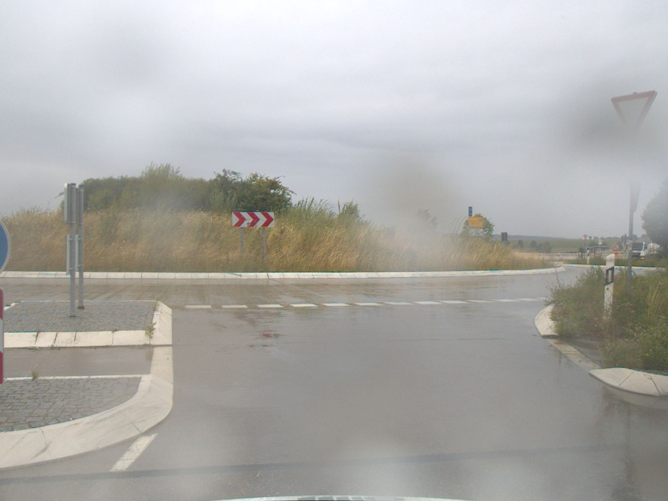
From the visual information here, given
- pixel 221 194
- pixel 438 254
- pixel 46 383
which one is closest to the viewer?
pixel 46 383

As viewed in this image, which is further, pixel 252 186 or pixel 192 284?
pixel 252 186

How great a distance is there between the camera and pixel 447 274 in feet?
80.7

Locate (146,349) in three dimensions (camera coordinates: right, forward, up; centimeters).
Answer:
(-255, 912, -128)

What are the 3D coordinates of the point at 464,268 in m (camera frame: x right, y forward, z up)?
(5.13, 26.61, -0.67)

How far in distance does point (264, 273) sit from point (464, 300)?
7.55m

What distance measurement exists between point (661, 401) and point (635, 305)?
4.60m

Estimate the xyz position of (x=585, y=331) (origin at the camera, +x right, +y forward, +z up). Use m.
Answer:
(3.98, 10.81, -1.22)

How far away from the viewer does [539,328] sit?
1132 centimetres

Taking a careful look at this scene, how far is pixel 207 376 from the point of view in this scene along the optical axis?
7.40m

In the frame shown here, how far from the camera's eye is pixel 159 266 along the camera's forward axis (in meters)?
22.2

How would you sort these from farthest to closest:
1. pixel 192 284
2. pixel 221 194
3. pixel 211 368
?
pixel 221 194, pixel 192 284, pixel 211 368

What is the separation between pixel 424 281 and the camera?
24216mm

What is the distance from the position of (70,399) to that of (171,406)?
2.84 feet

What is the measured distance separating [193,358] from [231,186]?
33318 mm

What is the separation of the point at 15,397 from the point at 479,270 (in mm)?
22247

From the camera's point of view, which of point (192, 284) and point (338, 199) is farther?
point (338, 199)

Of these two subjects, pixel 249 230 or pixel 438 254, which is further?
pixel 438 254

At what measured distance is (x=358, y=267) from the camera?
23985mm

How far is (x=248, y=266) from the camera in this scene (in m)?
22.4

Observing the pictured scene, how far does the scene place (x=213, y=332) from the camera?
10.5 meters

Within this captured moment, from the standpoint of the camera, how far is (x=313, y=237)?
86.6 ft

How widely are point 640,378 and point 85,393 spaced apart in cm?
554
